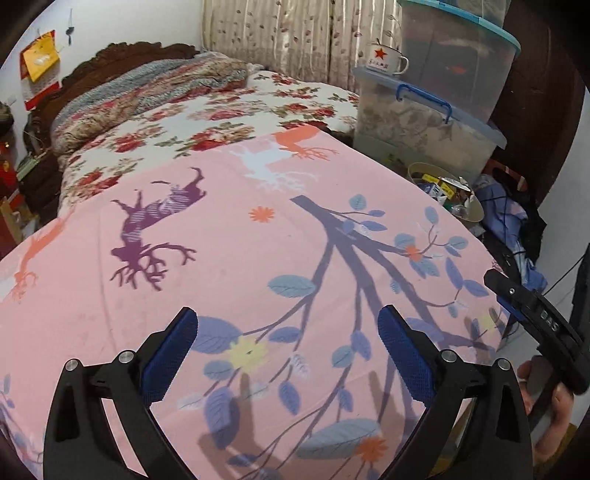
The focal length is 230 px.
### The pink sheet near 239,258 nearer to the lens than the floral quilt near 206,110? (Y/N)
Y

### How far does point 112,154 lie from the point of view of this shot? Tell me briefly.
Its depth is about 586 mm.

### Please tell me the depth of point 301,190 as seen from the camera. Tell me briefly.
336 mm or so.

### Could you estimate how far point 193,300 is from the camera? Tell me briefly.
Looks like 203 mm.

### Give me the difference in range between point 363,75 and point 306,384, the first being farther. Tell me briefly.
The gap is 303 mm.

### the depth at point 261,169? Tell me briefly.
Somewhere near 375 mm.

